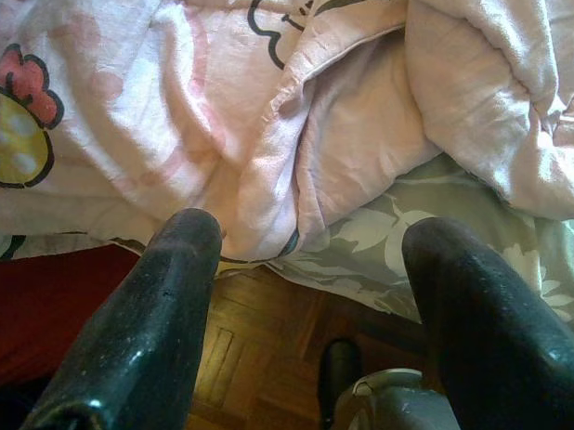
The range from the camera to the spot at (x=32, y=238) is 12.2 in.
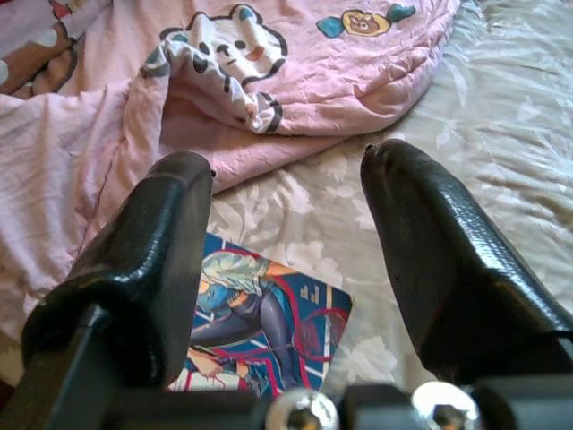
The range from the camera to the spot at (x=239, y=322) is 12.9 in.
